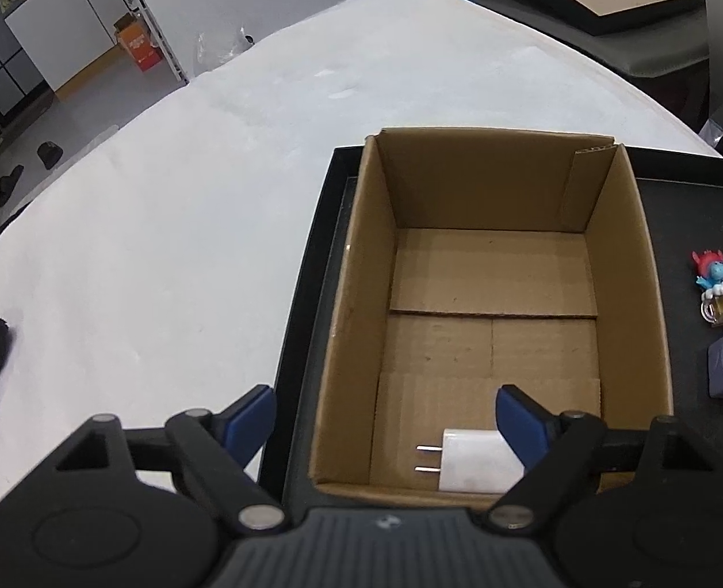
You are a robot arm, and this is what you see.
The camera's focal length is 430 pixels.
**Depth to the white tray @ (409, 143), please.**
No white tray visible

**Point to the white charger.**
(476, 462)

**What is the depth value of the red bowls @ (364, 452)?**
No red bowls in view

**How far into the scene is the black tray @ (306, 309), counting from the camera?**
29.6 centimeters

**Point to a white-covered table.**
(163, 251)

